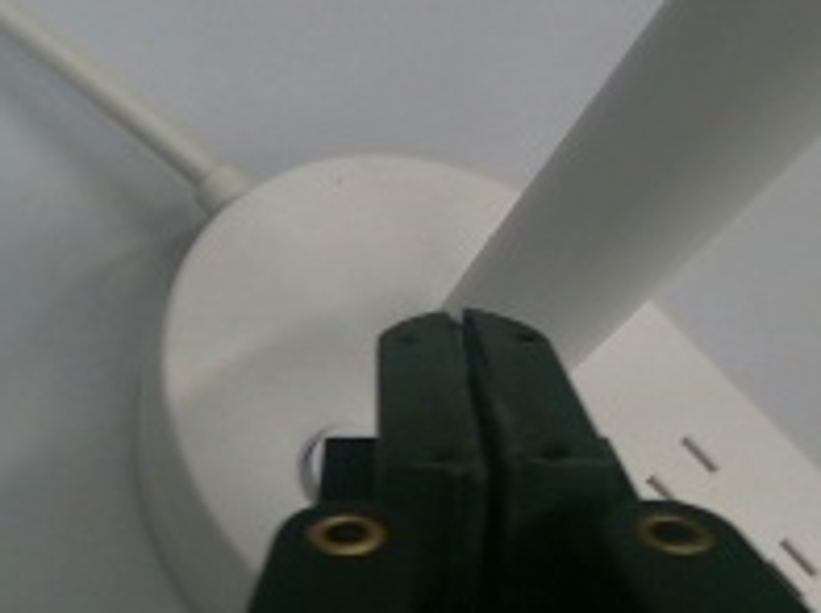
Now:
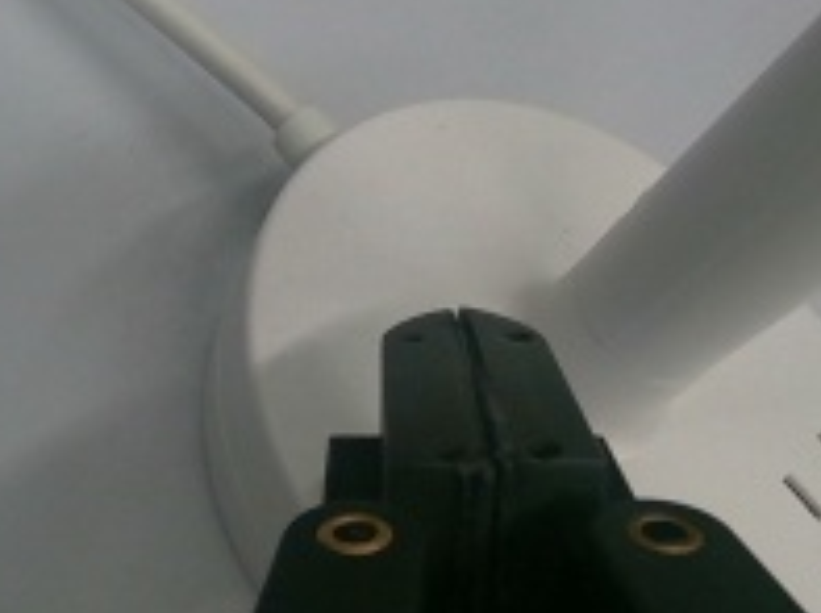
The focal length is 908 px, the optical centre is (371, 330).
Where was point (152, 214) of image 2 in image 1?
[87, 266]
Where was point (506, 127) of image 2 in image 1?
[400, 178]
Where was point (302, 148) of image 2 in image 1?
[219, 201]
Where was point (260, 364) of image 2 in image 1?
[174, 396]
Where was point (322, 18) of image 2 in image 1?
[245, 81]
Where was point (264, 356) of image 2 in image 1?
[178, 388]
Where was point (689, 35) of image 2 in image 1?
[590, 81]
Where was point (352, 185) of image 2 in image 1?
[258, 236]
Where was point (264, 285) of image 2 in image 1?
[179, 327]
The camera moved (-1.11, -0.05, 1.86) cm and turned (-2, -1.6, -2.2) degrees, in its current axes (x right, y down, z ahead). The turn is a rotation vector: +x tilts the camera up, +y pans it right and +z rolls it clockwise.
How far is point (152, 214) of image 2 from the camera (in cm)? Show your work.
Same point in image 1: (87, 266)
Lens distortion: small
Corrected for the turn = (87, 266) rotated by (2, 1.6, 2.2) degrees = (117, 224)
Parallax in x = 117 - 152 = -35 px
Pixels from centre = 117 - 371 = -254 px
Depth = (focal length * move right - pixels from centre * move ahead) / parallax = (908 * (-1.11) - (-254) * 1.86) / (-35) = (-1007.88 - (-472.44)) / (-35) = -535.44 / (-35) = 15.3 cm
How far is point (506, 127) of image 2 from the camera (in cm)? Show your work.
Same point in image 1: (400, 178)
Lens distortion: small
Corrected for the turn = (400, 178) rotated by (2, 1.6, 2.2) degrees = (432, 147)
Parallax in x = 432 - 506 = -74 px
Pixels from centre = 432 - 371 = 61 px
Depth = (focal length * move right - pixels from centre * move ahead) / parallax = (908 * (-1.11) - 61 * 1.86) / (-74) = (-1007.88 - 113.46) / (-74) = -1121.34 / (-74) = 15.2 cm
